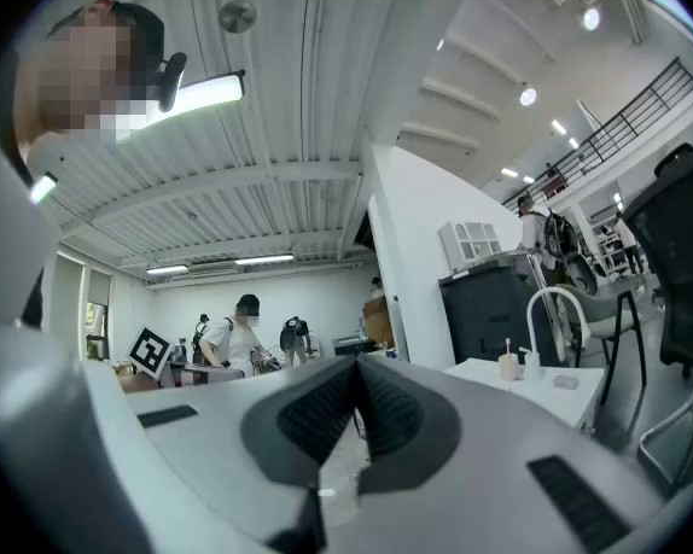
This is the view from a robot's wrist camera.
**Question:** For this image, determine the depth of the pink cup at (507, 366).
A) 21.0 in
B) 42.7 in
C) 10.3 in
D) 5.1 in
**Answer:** A)

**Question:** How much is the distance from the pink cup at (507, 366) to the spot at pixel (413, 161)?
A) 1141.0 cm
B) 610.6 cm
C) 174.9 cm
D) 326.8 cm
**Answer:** D)

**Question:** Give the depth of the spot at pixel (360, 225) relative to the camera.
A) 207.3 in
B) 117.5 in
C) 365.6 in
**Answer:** B)

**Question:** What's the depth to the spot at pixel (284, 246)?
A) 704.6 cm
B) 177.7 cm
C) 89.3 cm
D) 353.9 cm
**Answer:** D)

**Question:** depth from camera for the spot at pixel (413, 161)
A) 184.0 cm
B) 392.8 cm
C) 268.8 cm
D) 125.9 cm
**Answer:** C)

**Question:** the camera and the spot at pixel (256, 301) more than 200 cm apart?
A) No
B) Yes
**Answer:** A)

